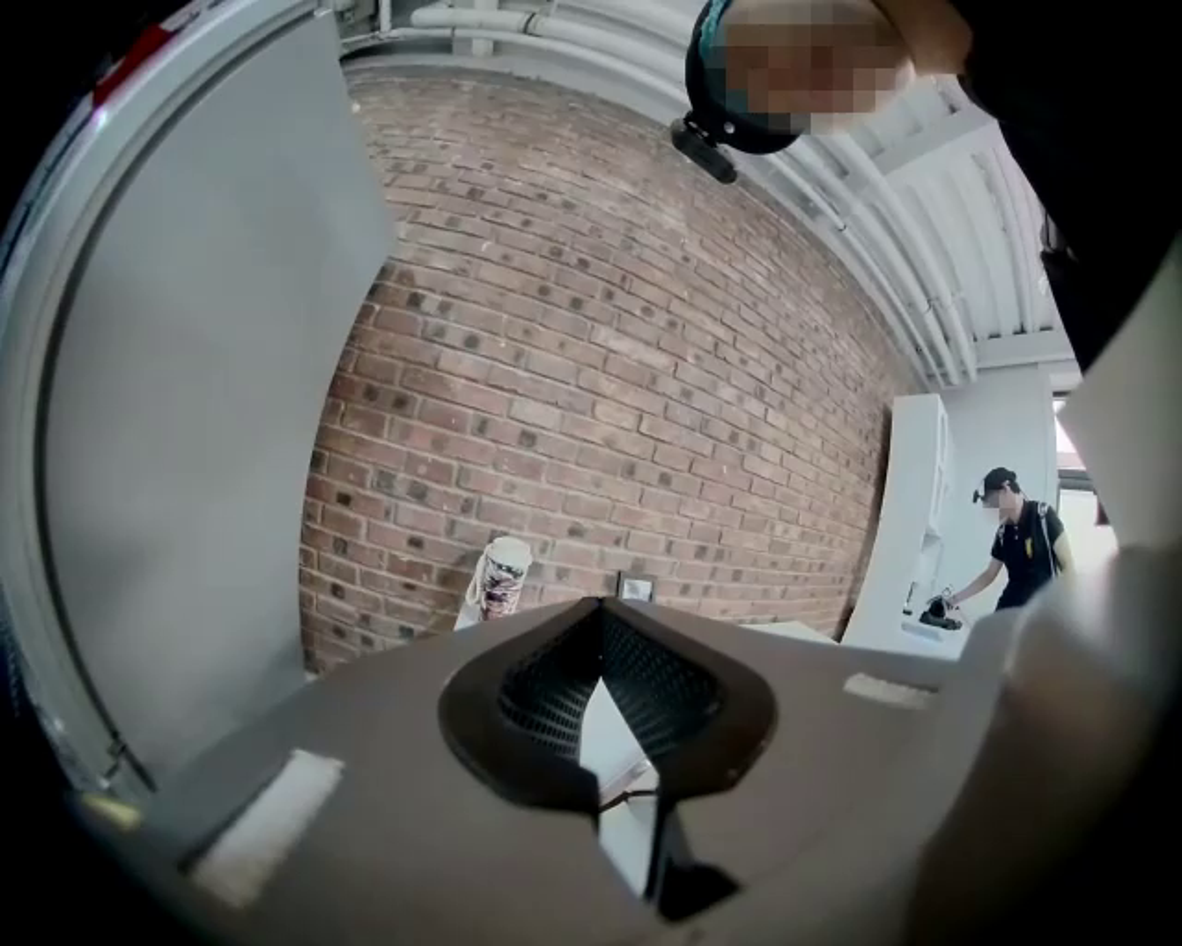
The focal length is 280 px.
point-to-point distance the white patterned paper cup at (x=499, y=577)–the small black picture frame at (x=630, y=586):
33.2 centimetres
